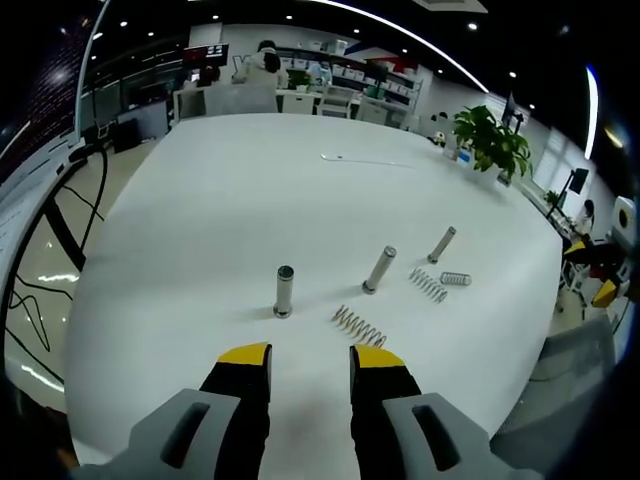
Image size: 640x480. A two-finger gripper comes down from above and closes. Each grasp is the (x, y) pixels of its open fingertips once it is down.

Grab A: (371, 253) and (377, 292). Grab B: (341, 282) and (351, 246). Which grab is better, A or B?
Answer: A

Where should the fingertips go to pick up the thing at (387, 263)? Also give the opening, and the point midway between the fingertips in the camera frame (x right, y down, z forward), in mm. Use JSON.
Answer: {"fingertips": [[375, 259], [382, 285]], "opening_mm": 32, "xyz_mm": [61, 22, 198]}

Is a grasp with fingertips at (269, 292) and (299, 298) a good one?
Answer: Yes

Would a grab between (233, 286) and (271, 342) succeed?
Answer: No

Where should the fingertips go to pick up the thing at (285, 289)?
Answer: [[274, 272], [294, 321]]

